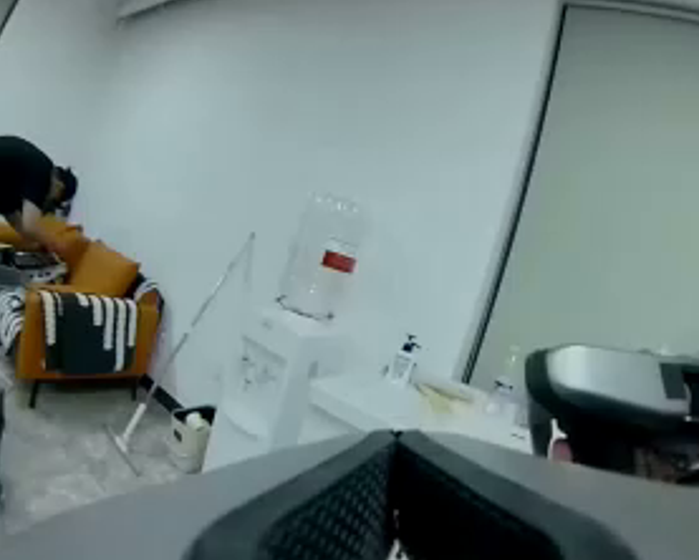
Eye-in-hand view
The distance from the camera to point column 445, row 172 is 137.8 cm.
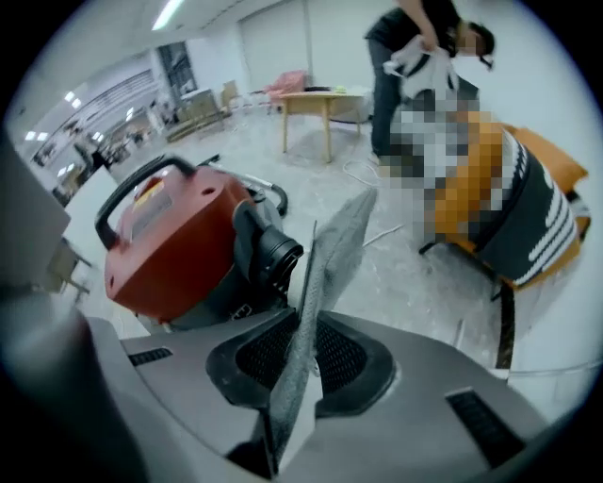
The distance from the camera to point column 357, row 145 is 116.8 cm.
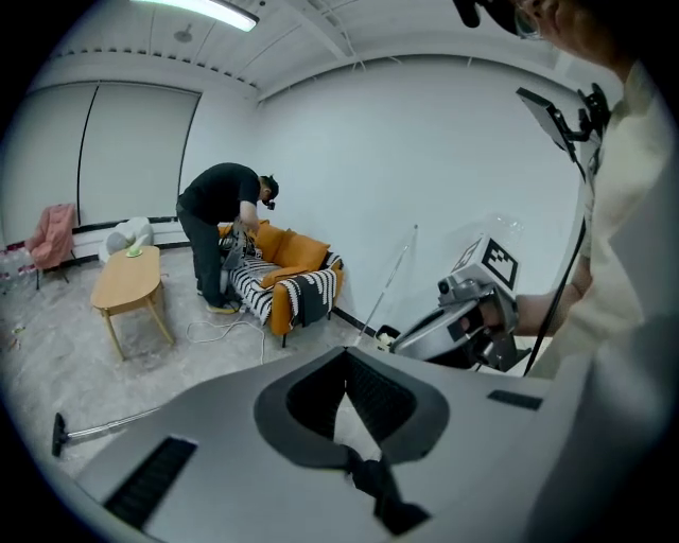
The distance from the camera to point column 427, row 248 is 109.8 cm.
